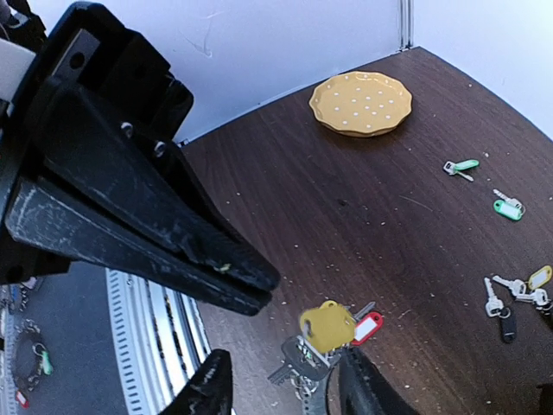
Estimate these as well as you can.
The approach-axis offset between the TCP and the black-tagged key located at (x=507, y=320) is 13 cm.
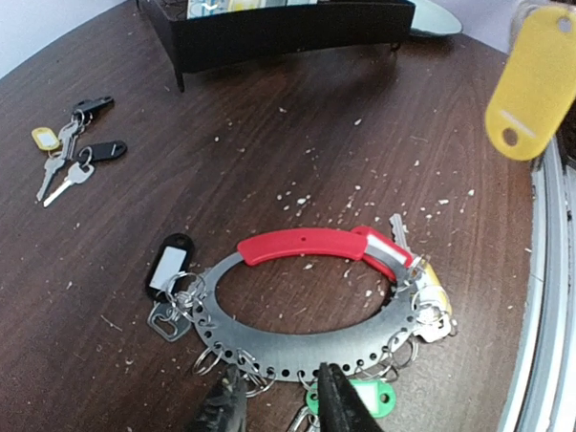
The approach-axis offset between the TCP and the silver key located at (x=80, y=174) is 16 cm.
